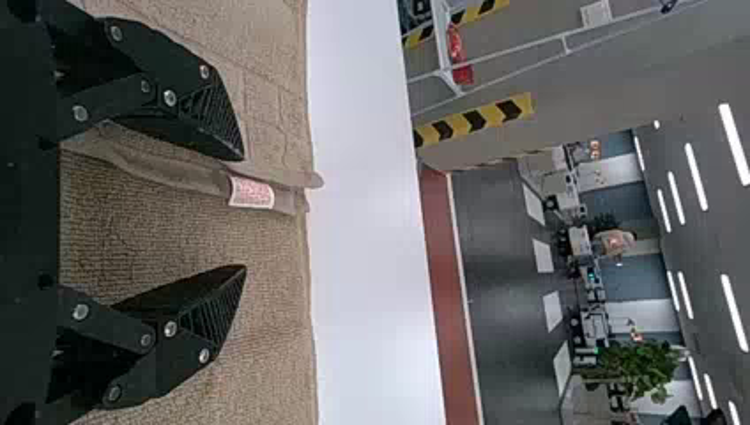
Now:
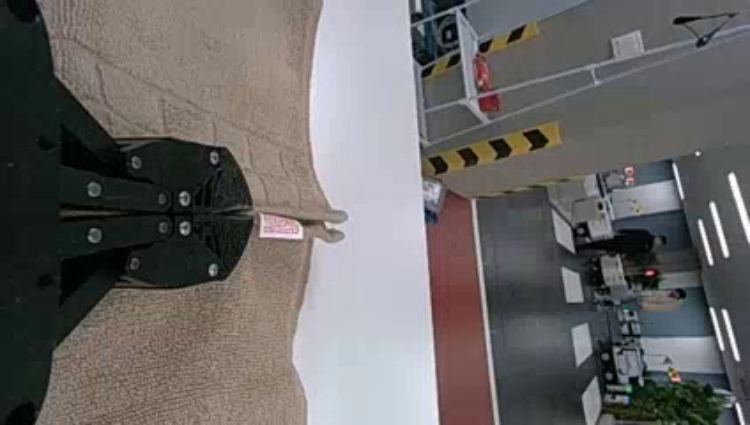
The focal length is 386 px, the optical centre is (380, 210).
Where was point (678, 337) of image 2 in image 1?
[639, 300]
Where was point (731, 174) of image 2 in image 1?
[687, 145]
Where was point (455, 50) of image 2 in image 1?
[428, 21]
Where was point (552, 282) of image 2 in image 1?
[525, 253]
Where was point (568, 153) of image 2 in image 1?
[540, 124]
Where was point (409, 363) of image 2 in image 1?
[410, 311]
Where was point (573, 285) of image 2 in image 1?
[544, 256]
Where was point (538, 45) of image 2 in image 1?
[509, 15]
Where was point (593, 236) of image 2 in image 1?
[561, 208]
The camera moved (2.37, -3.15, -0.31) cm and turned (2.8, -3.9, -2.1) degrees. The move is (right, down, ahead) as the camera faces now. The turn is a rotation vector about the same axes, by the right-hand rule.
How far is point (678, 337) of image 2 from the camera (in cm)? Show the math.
Match in image 1: (639, 300)
Lens distortion: small
With the camera's turn undone = (639, 300) rotated by (-2.8, 3.9, 2.1) degrees = (679, 336)
Disparity in x = 679 - 678 = 1 px, too small to triangulate
Depth ≈ 1047.9 cm
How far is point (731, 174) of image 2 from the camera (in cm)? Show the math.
Match in image 1: (687, 145)
Lens distortion: small
With the camera's turn undone = (687, 145) rotated by (-2.8, 3.9, 2.1) degrees = (732, 173)
Disparity in x = 732 - 731 = 1 px, too small to triangulate
Depth ≈ 656.0 cm
